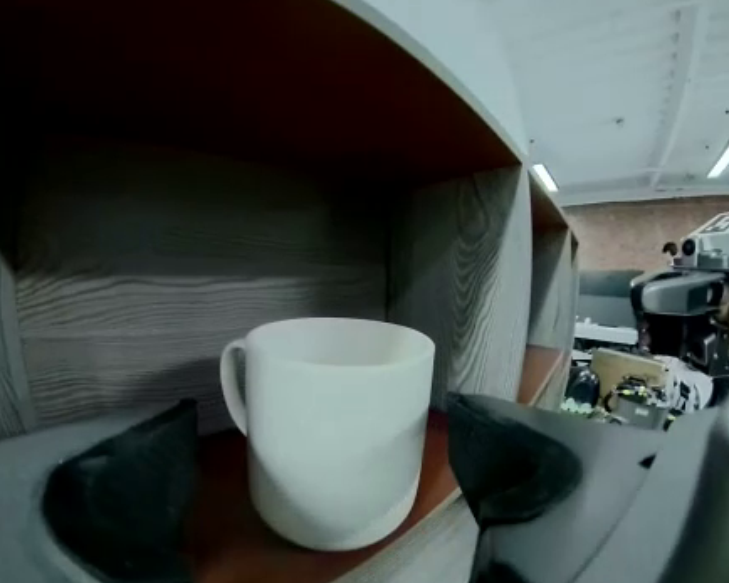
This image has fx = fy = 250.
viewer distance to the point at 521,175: 16.7 cm
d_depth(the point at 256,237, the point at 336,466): 9.3 cm
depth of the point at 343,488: 8.2 cm
